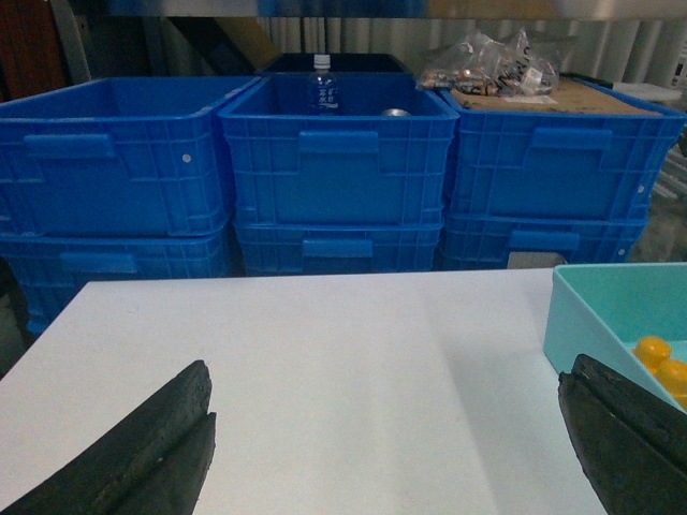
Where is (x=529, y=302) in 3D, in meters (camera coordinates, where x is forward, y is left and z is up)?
(0.561, -0.226, -0.042)

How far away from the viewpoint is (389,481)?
0.343 m

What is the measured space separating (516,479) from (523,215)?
1.425 ft

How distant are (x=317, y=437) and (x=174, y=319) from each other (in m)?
0.252

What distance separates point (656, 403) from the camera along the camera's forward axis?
80 millimetres

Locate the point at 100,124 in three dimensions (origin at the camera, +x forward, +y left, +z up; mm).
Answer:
(510, 300, 171)

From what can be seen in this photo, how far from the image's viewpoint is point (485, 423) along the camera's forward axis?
39.2 cm

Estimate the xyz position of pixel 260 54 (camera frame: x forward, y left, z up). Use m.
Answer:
(1.405, 0.307, 0.702)

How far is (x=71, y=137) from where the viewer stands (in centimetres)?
51.3

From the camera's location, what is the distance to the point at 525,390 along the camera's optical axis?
426 mm

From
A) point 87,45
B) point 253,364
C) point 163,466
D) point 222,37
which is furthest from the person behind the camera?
point 222,37

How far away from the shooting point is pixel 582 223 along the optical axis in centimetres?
66.9

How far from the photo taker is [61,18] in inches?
33.22

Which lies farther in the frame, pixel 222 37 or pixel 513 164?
pixel 222 37

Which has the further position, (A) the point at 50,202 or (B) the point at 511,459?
(A) the point at 50,202

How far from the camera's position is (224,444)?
37.3 cm

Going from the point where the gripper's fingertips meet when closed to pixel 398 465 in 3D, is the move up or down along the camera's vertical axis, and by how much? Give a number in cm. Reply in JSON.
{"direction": "down", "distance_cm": 13.8}

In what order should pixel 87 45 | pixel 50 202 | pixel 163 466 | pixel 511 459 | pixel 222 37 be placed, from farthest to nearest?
1. pixel 222 37
2. pixel 87 45
3. pixel 50 202
4. pixel 511 459
5. pixel 163 466

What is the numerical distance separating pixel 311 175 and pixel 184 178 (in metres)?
0.165

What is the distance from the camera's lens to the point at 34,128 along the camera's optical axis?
0.512 metres

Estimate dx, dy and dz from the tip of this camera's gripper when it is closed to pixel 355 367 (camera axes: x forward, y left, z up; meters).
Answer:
(0.355, 0.007, -0.080)

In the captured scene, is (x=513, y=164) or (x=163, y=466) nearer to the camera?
(x=163, y=466)

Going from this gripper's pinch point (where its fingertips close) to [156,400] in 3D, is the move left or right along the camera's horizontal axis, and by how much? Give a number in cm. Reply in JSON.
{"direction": "left", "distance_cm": 4.7}

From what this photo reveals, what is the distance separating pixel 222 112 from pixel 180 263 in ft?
0.698

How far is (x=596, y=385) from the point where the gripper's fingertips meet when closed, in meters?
0.043

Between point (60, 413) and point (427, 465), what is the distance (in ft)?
1.111

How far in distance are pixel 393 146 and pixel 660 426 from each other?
1.759ft
